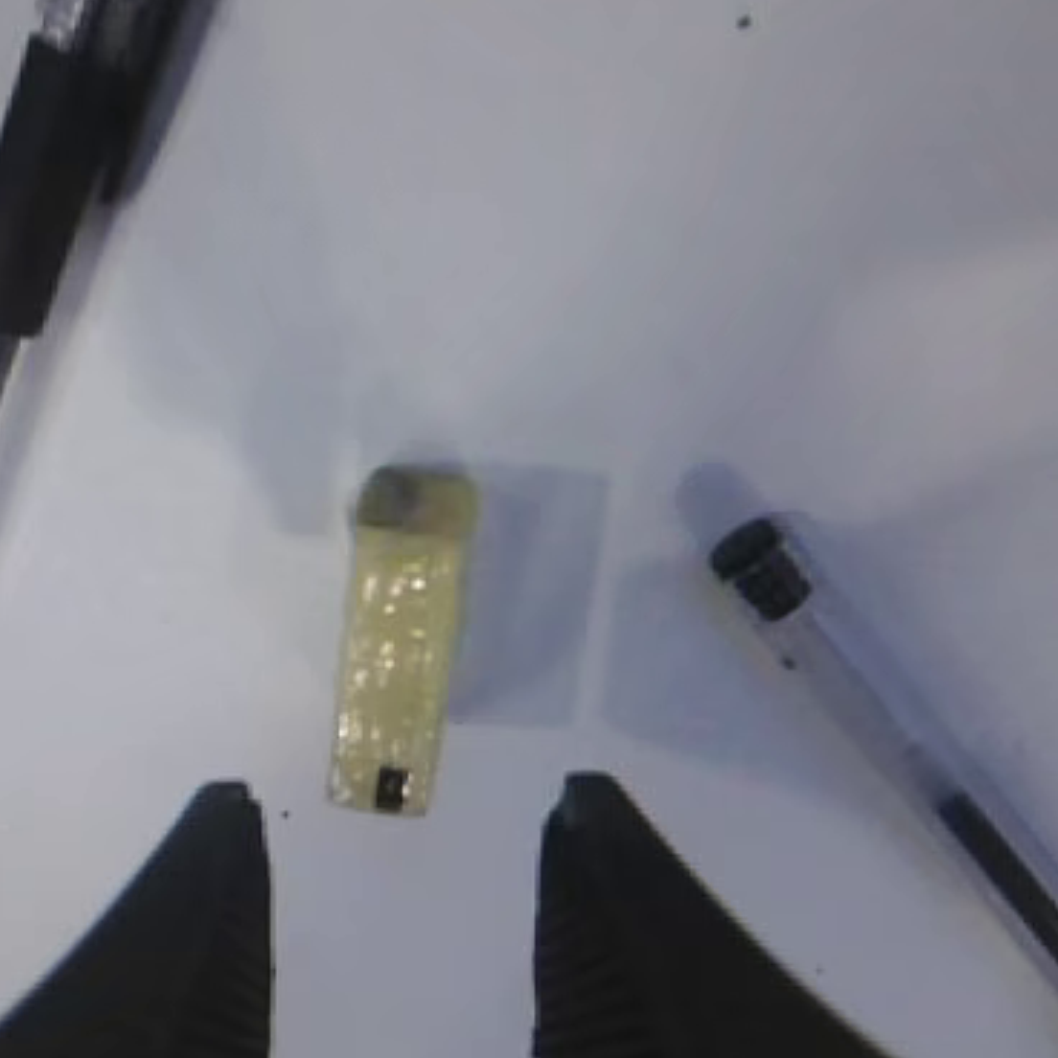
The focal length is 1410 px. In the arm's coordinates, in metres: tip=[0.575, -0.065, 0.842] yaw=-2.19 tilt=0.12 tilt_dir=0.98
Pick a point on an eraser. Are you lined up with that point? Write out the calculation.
Eraser: at (403, 636)
Going straight down, the gripper lands at: (419, 668)
Error right in the picture ≈ -0.002 m
Error up in the picture ≈ 0.004 m
Picture right, in the arm's axes = (cos(yaw), sin(yaw)) = (cos(-2.19), sin(-2.19)) = (-0.580, -0.814)
Picture up, in the arm's axes = (-sin(yaw), cos(yaw)) = (0.814, -0.580)
Move = error right * picture right + error up * picture up = -0.002 * (-0.580, -0.814) + 0.004 * (0.814, -0.580) = (0.004, -0.001) m
New position = tip + move = (0.575, -0.065) + (0.004, -0.001) = (0.579, -0.066) m
Distance to move = sqrt(0.004^2 + (-0.001)^2) = 0.004 m
Lined up (within 0.02 m)? 0.004 < 0.02, so yes
